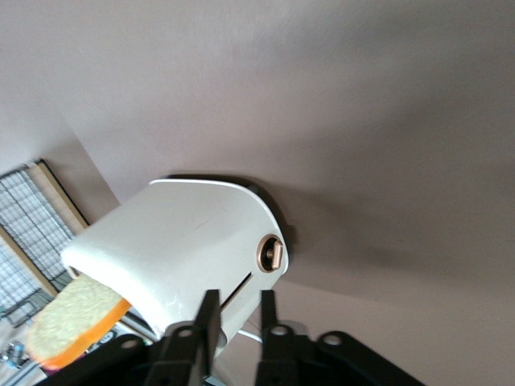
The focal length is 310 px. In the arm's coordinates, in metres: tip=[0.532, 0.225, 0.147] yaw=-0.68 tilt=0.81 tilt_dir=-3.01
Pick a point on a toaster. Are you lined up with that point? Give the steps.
Toaster: pixel (186, 242)
Spot straight below the gripper: (359, 159)
Gap right in the picture ≈ -0.105 m
Gap up in the picture ≈ -0.067 m
Picture right, in the arm's axes = (cos(yaw), sin(yaw)) = (cos(-0.68), sin(-0.68)) = (0.778, -0.629)
Picture up, in the arm's axes = (-sin(yaw), cos(yaw)) = (0.629, 0.778)
Move = gap right × picture right + gap up × picture up = -0.105 × (0.778, -0.629) + (-0.067) × (0.629, 0.778) = (-0.124, 0.014) m
Goal = tip + move = (0.532, 0.225) + (-0.124, 0.014) = (0.408, 0.239) m
Length of the move = √((-0.124)² + 0.014²) = 0.125 m
Lined up (within 0.02 m)? 0.125 ≥ 0.02, so no
